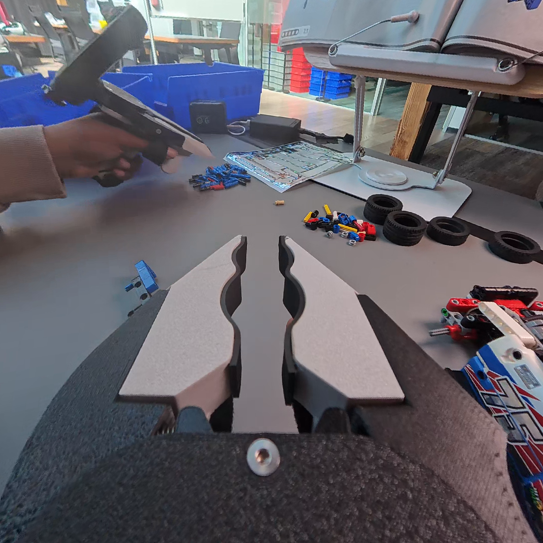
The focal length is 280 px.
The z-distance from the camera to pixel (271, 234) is 13 in.
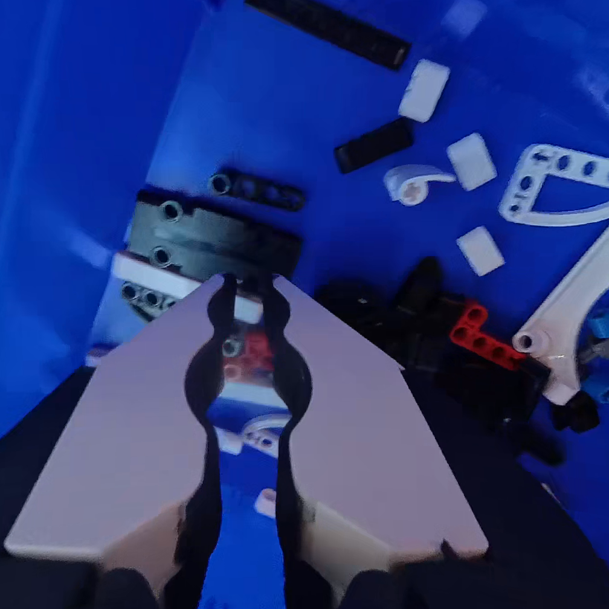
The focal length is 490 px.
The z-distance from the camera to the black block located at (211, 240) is 6 in.
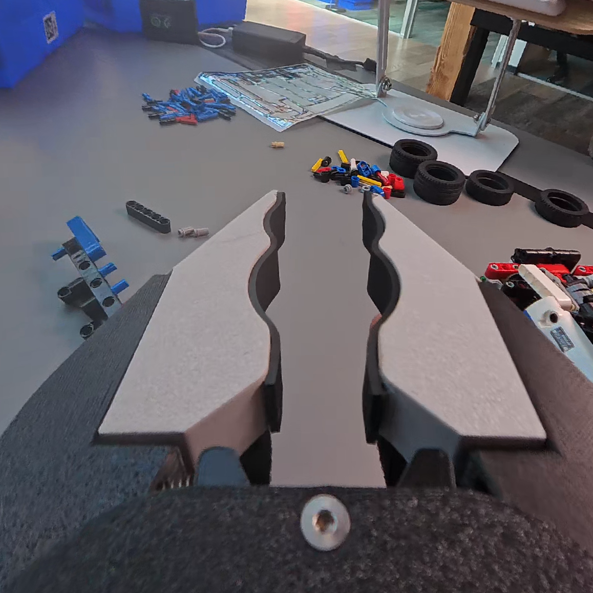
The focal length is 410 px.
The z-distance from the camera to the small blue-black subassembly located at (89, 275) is 9 in.
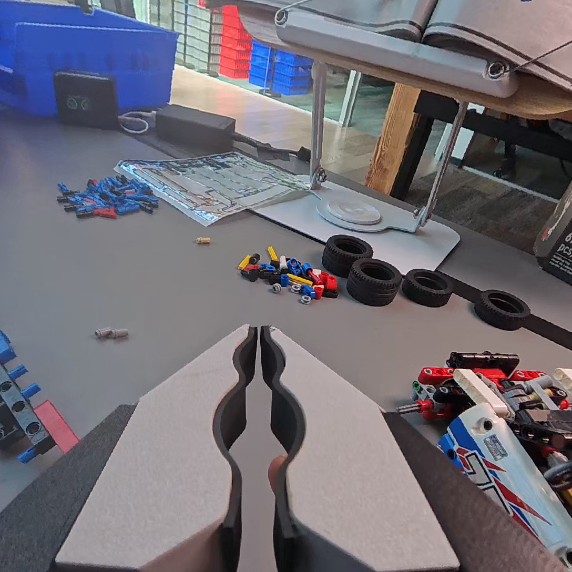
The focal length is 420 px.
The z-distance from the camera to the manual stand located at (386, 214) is 21 in.
